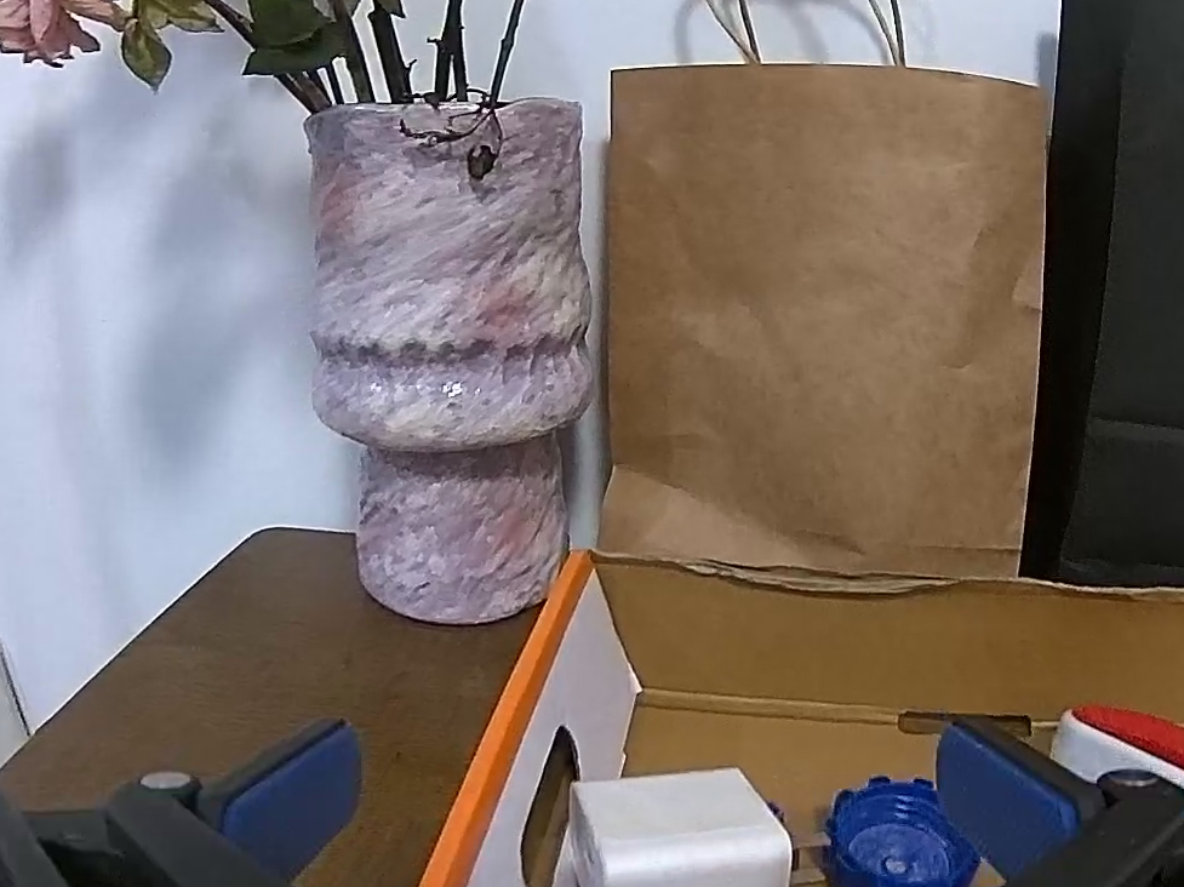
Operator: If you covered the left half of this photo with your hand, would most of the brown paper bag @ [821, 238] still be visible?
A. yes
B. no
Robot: A. yes
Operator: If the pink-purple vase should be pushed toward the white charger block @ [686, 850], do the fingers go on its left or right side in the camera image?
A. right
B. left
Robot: B. left
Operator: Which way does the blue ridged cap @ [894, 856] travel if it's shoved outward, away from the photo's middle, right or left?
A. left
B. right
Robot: B. right
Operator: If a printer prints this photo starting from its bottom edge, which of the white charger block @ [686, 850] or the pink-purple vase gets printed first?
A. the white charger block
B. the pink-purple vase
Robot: A. the white charger block
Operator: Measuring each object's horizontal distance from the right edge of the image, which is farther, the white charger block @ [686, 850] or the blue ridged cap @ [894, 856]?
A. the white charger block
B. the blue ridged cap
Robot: A. the white charger block
